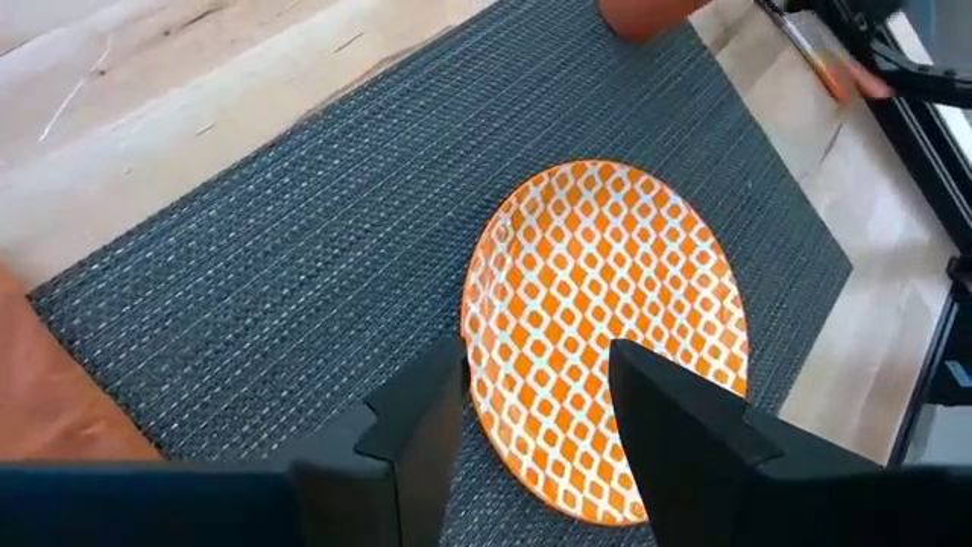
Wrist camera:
In this image, the plate located at 599,265 sits on the gripper's right.
Measured along the approach axis, the fingertips are short of the plate located at 599,265 by 0.199 meters.
